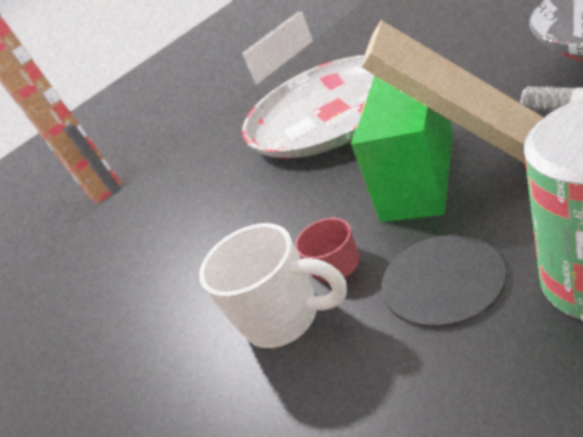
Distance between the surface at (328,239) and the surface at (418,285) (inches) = 3.8
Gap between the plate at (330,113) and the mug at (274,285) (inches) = 6.6
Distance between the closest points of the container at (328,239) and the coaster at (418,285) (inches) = 1.1
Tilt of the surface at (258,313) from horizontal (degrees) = 88
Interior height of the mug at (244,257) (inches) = 2.5
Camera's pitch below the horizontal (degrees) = 34
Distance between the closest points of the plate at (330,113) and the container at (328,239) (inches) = 5.1
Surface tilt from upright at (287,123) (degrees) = 90
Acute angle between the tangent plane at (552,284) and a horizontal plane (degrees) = 90
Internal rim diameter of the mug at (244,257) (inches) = 2.5
